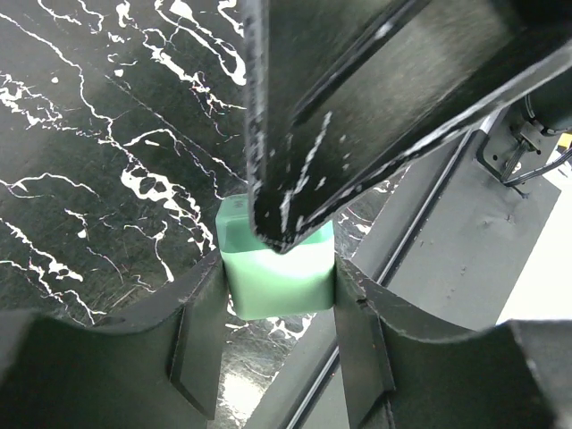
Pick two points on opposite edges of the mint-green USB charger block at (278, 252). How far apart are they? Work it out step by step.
Physical size ≈ 3.9 cm
Opposite edges: (223, 260), (333, 246)
Apparent size = √((333 − 223)² + (260 − 246)²) = 111 px
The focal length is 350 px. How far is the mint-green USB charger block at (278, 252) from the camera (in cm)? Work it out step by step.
Distance = focal length × physical size ÷ apparent size = 350 × 3.9 ÷ 111 = 12.3 cm
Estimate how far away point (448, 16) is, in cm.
6.5
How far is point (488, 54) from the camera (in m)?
0.067
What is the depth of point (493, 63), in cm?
6.6
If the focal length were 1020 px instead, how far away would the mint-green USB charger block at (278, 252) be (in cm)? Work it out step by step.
Distance = focal length × physical size ÷ apparent size = 1020 × 3.9 ÷ 111 = 35.8 cm
